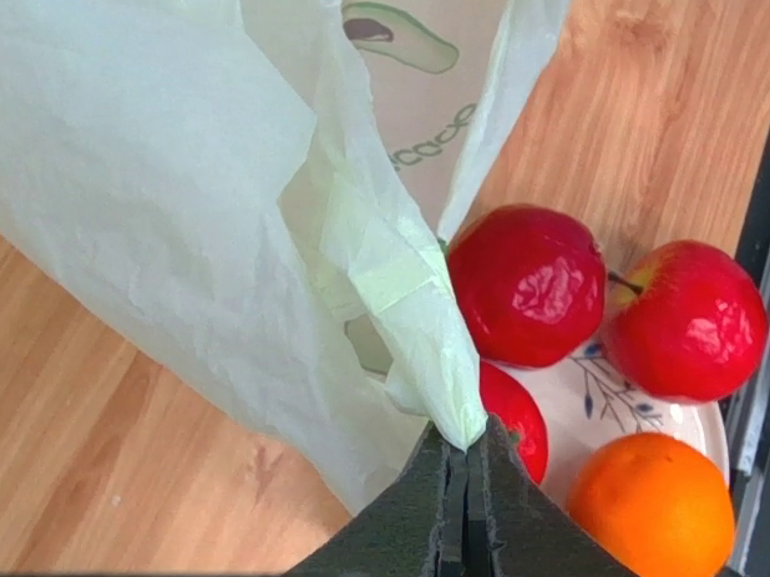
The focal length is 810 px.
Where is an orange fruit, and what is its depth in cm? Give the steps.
Location: (651, 495)
Edge pixels: (592, 455), (727, 558)
Size in the image = sqrt((727 - 592)**2 + (558 - 455)**2) = 170 px
Actual size ~ 7.5 cm
Depth = focal length * actual size / size in the image = 810 * 7.5 / 170 = 35.7 cm
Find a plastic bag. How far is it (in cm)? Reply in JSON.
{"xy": [202, 67], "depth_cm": 15.3}
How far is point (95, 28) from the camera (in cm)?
15.2
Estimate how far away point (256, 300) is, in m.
0.15
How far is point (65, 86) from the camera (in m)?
0.15
